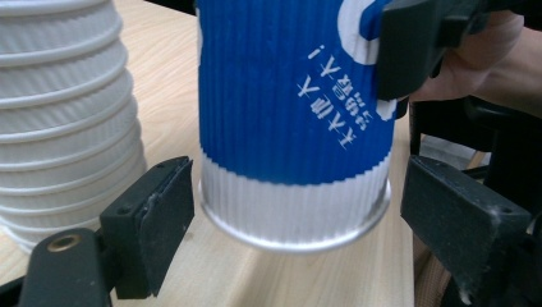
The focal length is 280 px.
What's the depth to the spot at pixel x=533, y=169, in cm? Approximately 34.3 cm
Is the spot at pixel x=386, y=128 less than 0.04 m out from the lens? Nope
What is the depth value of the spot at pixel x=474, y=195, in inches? Approximately 2.8 in
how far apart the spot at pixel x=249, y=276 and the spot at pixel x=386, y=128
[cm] Approximately 13.2 cm
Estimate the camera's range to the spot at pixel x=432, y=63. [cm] Approximately 7.8 cm
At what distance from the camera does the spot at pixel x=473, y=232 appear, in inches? Approximately 2.6 in
